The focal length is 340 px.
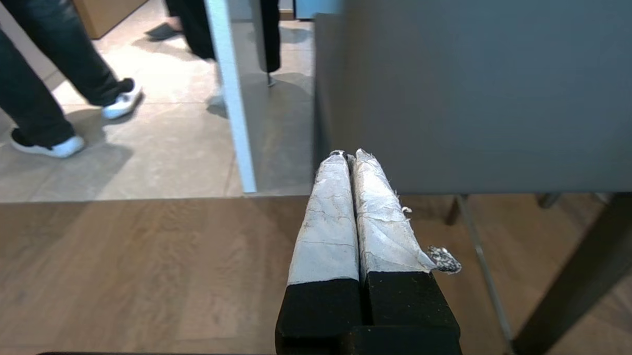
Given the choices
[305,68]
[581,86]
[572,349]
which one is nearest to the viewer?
[581,86]

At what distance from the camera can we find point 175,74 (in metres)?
1.68

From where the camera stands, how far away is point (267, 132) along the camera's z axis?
1293mm

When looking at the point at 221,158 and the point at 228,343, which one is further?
the point at 221,158

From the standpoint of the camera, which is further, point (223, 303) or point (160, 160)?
point (160, 160)

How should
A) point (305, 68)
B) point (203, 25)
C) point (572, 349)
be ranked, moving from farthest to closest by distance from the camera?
1. point (305, 68)
2. point (203, 25)
3. point (572, 349)

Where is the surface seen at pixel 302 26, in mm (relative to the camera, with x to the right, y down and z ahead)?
(-81, -968, 2167)

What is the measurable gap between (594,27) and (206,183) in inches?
40.87

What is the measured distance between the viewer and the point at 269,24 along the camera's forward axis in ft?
4.22

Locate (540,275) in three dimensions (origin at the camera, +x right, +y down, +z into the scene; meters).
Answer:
(0.572, 0.251, 0.840)

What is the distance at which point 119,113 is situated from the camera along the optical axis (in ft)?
4.44

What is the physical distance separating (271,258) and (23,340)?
22.01 inches

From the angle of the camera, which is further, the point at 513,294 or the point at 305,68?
the point at 305,68

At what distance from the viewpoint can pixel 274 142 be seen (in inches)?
49.29

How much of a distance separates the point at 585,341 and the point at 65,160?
1.57 m

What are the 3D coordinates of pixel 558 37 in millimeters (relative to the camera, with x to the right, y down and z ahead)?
(153, -89, 210)

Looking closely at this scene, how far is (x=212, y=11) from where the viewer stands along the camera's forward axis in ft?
2.27

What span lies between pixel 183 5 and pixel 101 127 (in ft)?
1.90

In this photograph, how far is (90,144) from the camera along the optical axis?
123.0cm

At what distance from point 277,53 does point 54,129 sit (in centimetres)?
83.3

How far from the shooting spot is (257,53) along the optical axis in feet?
3.67

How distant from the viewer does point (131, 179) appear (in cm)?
109.6

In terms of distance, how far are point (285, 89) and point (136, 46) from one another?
3.311ft
